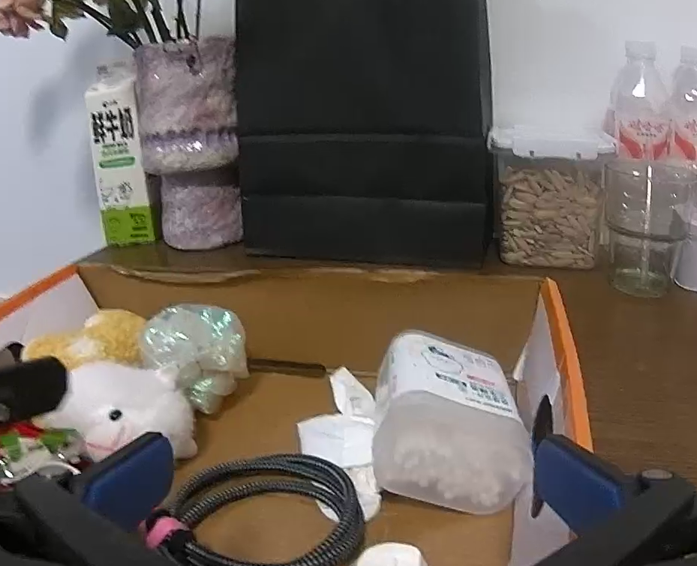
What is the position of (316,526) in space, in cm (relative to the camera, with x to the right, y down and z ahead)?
(-1.4, 10.7, 22.9)

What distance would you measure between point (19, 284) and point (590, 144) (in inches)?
38.77

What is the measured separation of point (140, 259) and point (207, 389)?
1.231 ft

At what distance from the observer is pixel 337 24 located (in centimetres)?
49.2

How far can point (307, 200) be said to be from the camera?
55.9 centimetres

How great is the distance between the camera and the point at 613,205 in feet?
1.518

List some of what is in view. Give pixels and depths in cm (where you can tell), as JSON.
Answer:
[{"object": "coiled braided cable", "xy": [274, 506]}, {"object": "small round white disc", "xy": [390, 565], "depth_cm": 19.3}]

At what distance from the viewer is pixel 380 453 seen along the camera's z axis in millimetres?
228

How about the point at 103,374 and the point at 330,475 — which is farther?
the point at 103,374

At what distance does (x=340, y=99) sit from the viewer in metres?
0.516

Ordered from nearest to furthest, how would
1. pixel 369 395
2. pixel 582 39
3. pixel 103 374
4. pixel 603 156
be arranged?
pixel 103 374, pixel 369 395, pixel 603 156, pixel 582 39

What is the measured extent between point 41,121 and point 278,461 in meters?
0.788

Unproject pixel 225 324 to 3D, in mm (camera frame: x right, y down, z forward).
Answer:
(-69, 23, 308)

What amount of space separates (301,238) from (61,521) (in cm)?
51.1

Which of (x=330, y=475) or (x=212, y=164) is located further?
(x=212, y=164)

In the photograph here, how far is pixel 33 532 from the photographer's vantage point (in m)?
0.073

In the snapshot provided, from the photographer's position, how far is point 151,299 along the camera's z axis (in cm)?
37.0

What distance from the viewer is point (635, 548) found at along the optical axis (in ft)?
0.206
